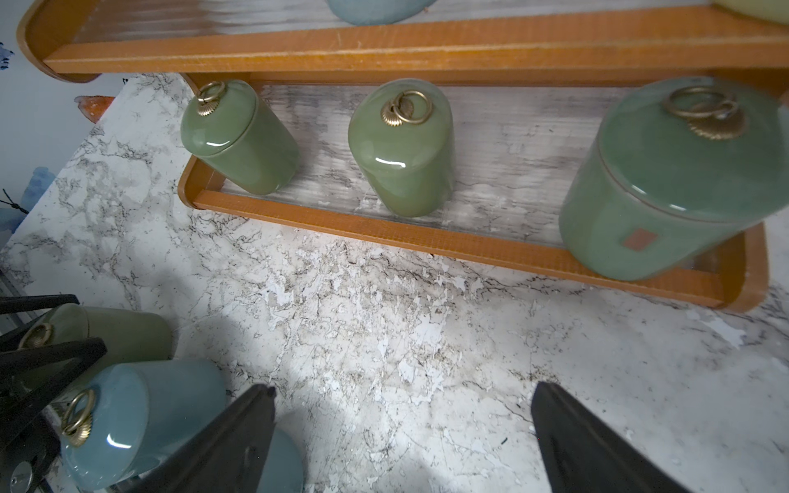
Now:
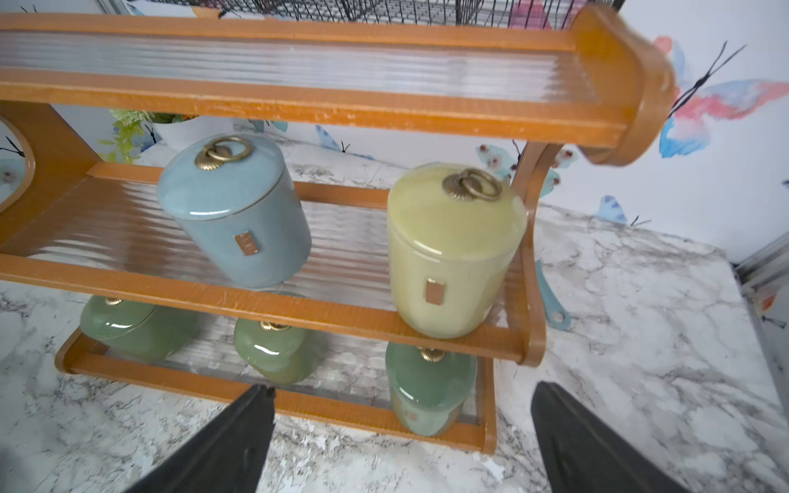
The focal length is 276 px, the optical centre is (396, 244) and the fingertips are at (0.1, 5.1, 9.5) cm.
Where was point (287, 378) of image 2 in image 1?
[411, 210]
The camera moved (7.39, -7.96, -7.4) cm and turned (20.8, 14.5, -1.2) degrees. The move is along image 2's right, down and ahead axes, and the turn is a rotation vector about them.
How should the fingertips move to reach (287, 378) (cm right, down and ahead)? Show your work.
Match in image 1: (411, 210)
Lens distortion: small, but non-square pixels can throw off triangulation
Depth by eye ≈ 29.2 cm
Right of the camera ≈ -11.6 cm
Down from the camera ≈ 13.3 cm
From the fingertips = (right, down, depth) - fingertips = (-11.6, 13.3, 29.2) - (0.1, 5.1, 9.5) = (-11.7, 8.2, 19.7) cm
Between the fingers? no
